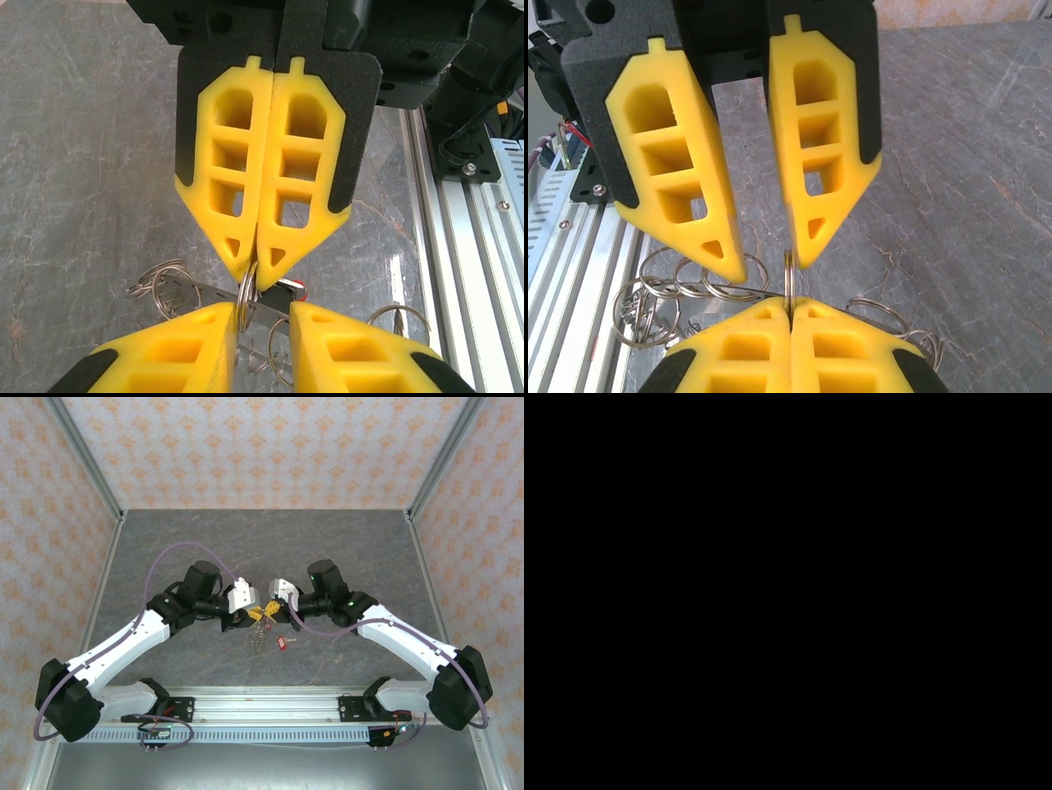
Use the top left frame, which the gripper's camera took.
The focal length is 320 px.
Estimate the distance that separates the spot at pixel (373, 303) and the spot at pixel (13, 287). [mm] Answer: around 338 mm
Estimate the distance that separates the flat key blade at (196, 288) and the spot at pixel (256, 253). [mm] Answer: around 201 mm
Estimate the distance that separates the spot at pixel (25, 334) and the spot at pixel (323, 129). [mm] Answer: around 325 mm
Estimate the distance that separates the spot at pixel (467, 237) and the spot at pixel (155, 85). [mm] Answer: around 437 mm
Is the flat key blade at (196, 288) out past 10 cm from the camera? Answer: yes
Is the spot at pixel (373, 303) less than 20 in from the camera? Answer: yes
